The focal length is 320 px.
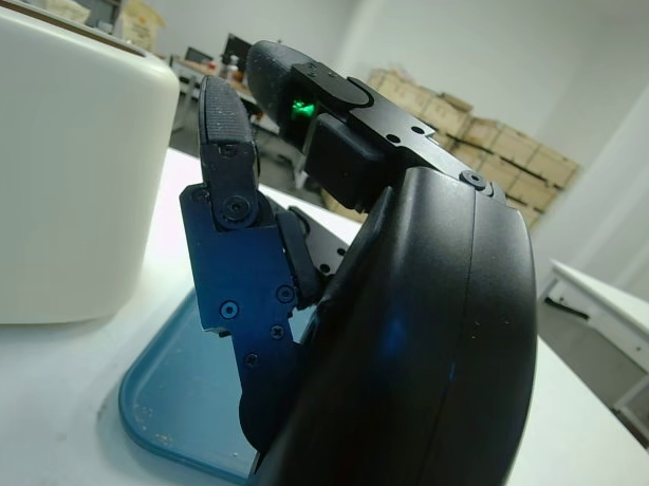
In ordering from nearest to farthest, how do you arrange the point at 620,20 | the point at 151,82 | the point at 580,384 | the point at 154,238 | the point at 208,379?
the point at 151,82 → the point at 208,379 → the point at 154,238 → the point at 580,384 → the point at 620,20

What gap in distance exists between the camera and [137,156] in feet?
0.549

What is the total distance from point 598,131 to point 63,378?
412.5 cm

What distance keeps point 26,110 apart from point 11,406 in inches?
6.03

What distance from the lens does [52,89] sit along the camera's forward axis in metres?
0.132

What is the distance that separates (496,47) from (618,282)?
101.13 inches

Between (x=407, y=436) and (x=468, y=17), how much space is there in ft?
12.706

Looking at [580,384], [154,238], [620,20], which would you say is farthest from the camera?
[620,20]

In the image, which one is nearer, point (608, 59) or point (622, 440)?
point (622, 440)

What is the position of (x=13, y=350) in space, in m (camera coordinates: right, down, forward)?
(-0.191, 0.066, 0.182)

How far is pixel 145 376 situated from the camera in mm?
205

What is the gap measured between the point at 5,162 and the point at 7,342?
0.390 feet

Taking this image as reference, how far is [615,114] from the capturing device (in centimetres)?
292.8

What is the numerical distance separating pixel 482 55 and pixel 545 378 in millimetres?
3554

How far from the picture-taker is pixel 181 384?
21.2cm

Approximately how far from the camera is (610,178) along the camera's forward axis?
3032 millimetres

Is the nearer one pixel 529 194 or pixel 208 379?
pixel 208 379

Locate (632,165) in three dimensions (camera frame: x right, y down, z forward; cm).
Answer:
(279.3, -70.5, 293.4)

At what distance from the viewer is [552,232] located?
10.962 ft

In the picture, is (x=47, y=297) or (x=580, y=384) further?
(x=580, y=384)

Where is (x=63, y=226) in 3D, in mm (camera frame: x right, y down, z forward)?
(-146, -9, 170)

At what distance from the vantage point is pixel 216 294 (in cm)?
7.3

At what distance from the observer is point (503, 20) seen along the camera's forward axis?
300.0 cm
